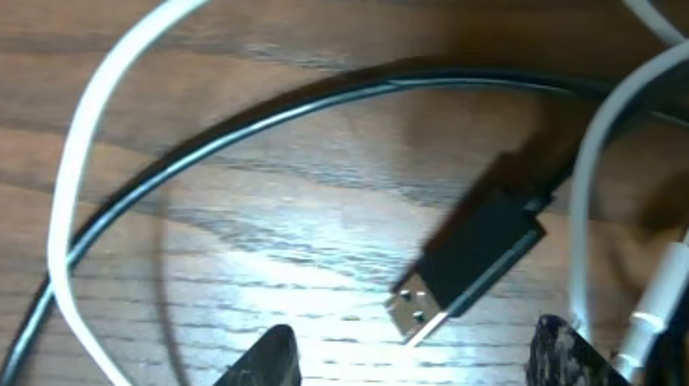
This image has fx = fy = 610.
How far is the black USB plug near (464, 260) to the spot at pixel (609, 138)?
(a) 71 millimeters (b) 124 millimeters (c) 40 millimeters (d) 216 millimeters
(c)
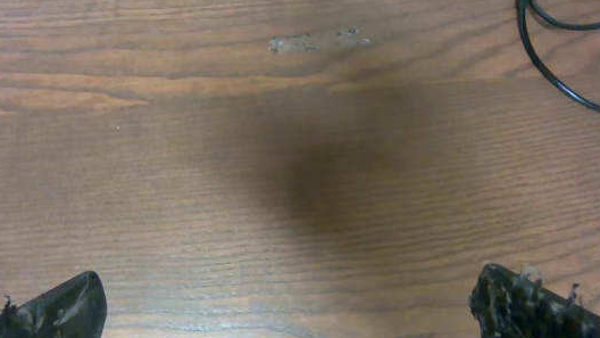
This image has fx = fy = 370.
How far is the spot at pixel (363, 97) to the spot at pixel (147, 16)?
(a) 42 millimeters (b) 20 millimeters (c) 191 millimeters (d) 90 millimeters
(c)
